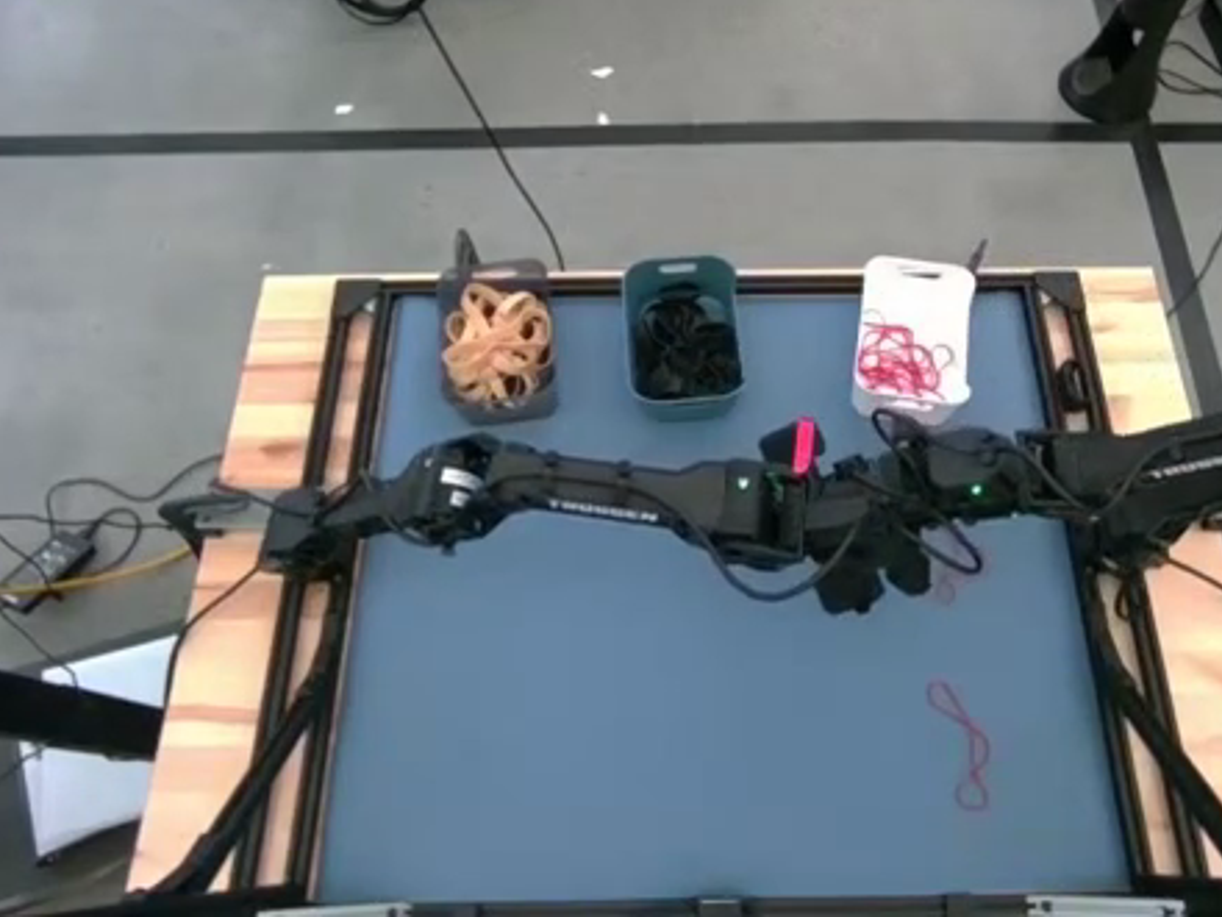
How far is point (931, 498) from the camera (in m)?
0.868
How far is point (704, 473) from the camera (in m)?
0.719
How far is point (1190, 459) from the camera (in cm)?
75.2
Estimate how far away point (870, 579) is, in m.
0.840
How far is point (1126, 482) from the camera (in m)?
0.790
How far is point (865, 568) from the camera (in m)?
0.841
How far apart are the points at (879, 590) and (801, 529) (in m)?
0.156
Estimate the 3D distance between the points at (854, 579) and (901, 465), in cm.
11.9
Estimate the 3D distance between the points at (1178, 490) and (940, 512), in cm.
23.6
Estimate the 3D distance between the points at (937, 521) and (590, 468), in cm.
37.8
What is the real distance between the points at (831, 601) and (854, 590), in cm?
2.7
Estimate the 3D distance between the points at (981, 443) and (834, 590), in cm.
19.8
